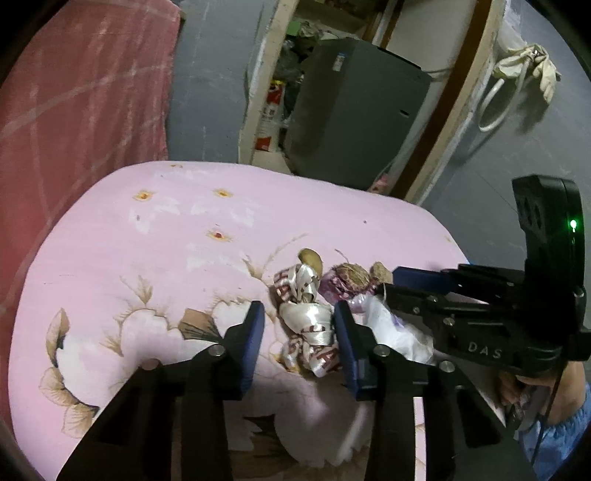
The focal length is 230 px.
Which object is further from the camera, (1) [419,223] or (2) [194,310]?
(1) [419,223]

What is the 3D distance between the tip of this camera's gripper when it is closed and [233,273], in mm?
44

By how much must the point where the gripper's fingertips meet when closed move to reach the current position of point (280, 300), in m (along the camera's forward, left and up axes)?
(0.005, 0.010, 0.004)

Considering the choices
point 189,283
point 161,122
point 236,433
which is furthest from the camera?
point 161,122

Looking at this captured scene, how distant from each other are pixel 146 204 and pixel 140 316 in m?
0.090

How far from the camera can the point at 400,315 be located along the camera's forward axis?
0.457ft

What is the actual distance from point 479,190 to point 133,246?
1.005m

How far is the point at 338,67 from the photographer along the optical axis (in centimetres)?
76.2

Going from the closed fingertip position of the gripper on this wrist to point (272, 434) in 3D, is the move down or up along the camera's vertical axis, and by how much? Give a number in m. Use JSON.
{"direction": "down", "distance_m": 0.046}

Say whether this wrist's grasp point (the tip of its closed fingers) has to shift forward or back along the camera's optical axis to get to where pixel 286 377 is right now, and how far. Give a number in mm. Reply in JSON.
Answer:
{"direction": "back", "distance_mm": 34}

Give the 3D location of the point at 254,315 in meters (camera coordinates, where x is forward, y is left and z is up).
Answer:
(0.105, 0.020, -0.032)

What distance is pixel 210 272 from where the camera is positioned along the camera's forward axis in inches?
5.12

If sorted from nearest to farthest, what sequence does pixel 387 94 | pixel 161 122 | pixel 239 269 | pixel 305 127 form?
pixel 239 269 → pixel 161 122 → pixel 387 94 → pixel 305 127

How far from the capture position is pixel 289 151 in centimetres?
133.6

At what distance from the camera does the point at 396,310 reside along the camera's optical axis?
0.465 feet

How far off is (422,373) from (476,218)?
2.995 ft

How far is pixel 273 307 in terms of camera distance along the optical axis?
13.0 cm

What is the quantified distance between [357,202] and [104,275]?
9.64 inches

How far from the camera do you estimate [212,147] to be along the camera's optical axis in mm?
548

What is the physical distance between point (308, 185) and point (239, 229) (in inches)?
4.38

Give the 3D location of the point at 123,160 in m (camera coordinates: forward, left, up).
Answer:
(0.253, 0.266, 0.137)

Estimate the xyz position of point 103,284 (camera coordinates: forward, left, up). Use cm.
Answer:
(9.3, 11.0, -2.0)

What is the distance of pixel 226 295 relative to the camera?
4.90 inches

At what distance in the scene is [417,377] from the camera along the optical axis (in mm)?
64

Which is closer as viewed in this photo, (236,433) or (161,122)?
(236,433)

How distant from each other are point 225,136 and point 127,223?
1.661ft
